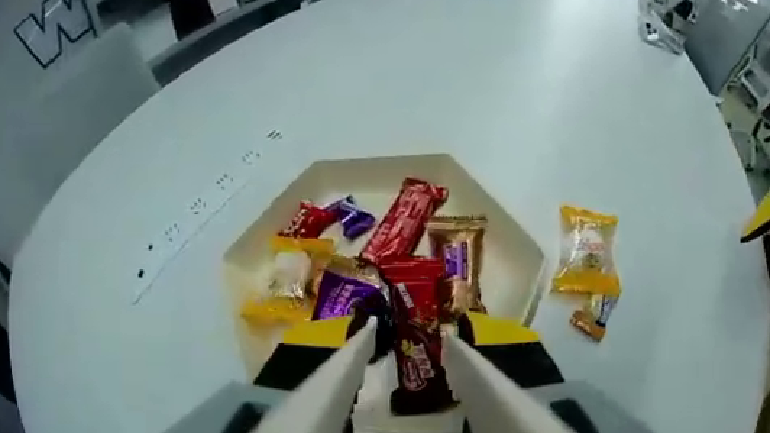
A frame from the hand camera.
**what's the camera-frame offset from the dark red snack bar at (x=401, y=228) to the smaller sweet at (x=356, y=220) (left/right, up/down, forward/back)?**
3.3cm to the left; 0.3cm up; 1.6cm forward.

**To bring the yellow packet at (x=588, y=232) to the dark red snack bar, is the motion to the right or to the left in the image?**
Left.

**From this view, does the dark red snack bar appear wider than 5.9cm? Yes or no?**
No.

